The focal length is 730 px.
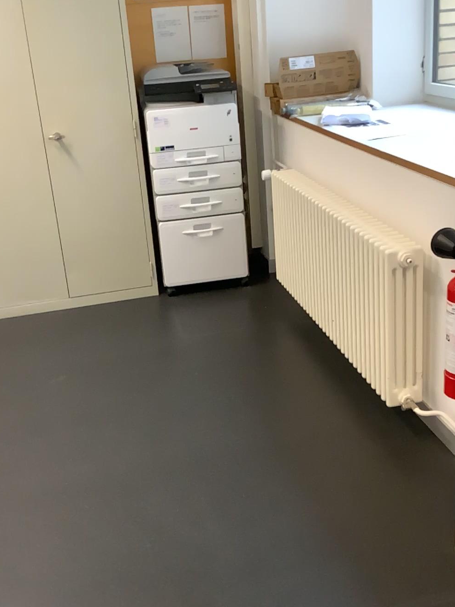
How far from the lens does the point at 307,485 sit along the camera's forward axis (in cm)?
247

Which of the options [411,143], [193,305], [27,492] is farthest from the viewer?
[193,305]

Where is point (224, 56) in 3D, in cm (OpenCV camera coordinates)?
(-2, -146, 428)

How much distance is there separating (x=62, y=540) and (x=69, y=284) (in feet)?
6.61

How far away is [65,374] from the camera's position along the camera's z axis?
3356mm

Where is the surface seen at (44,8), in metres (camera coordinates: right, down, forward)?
(-0.90, -1.45, 3.56)

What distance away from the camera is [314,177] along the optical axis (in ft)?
11.5

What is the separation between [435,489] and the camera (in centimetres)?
238

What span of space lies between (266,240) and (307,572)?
2.46m

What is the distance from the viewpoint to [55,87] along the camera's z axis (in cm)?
370

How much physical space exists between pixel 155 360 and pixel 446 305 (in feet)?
5.14

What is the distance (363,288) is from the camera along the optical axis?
277 centimetres

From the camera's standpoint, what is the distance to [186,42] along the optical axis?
4.26 metres

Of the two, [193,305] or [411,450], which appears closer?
[411,450]

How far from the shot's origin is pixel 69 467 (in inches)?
105

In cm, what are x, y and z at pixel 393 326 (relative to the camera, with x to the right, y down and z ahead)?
(59, 8, 260)

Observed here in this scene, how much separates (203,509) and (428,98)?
103 inches

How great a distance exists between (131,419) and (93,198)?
1472 mm

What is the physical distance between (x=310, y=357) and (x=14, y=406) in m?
1.30

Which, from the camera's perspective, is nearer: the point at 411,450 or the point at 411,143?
the point at 411,450

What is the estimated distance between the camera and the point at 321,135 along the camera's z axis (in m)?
3.29

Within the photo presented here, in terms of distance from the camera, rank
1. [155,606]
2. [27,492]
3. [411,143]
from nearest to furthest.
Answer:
[155,606], [27,492], [411,143]

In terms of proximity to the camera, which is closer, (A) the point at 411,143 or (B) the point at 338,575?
(B) the point at 338,575
